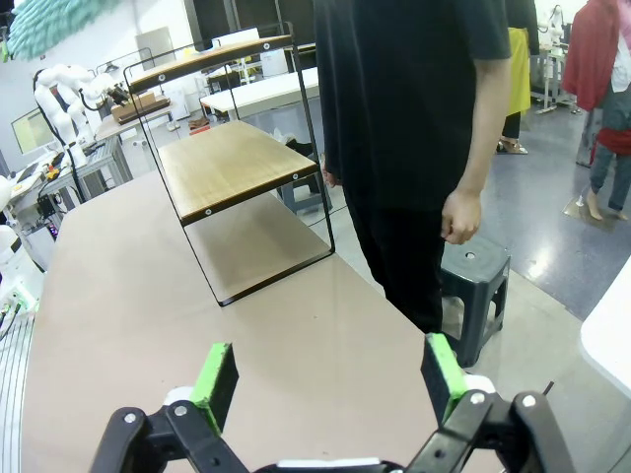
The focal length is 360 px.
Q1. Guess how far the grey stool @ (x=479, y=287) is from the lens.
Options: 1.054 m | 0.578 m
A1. 1.054 m

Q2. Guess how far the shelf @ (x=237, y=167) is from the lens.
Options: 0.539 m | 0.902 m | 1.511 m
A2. 0.539 m

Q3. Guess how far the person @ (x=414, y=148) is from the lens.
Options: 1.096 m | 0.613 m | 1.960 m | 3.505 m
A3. 0.613 m

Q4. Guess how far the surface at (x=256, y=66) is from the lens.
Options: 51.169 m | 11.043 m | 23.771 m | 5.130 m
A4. 5.130 m

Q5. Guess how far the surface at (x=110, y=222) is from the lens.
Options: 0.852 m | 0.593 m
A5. 0.852 m

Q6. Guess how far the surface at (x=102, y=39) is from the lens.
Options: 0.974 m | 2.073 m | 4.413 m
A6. 4.413 m

